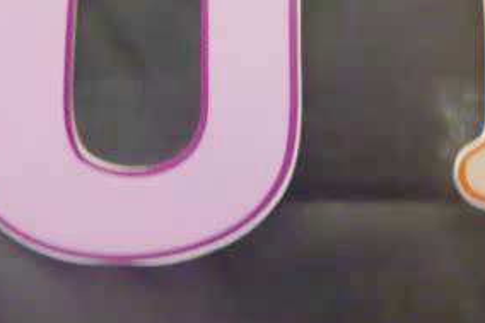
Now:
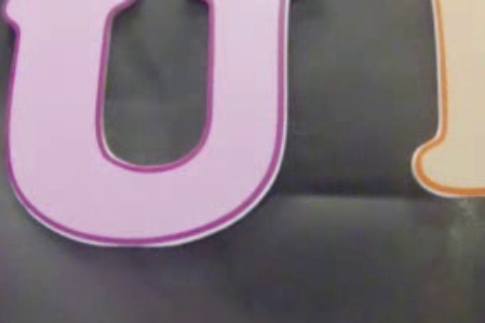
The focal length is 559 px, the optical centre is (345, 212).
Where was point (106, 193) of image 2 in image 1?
[84, 198]
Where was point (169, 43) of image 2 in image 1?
[151, 13]
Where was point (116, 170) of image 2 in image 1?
[94, 171]
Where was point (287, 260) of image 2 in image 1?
[303, 276]
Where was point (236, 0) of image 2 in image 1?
out of view
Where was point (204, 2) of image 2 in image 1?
out of view
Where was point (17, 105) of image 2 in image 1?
out of view
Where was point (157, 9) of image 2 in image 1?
out of view
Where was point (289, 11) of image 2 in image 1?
out of view
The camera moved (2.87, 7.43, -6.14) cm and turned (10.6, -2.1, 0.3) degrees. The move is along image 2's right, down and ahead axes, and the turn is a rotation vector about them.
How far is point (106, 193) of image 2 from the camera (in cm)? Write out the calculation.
Same point in image 1: (84, 198)
Lens distortion: too large to triangulate
Depth ≈ 40.9 cm
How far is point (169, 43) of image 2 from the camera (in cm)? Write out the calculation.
Same point in image 1: (151, 13)
Lens distortion: too large to triangulate
Depth ≈ 43.8 cm
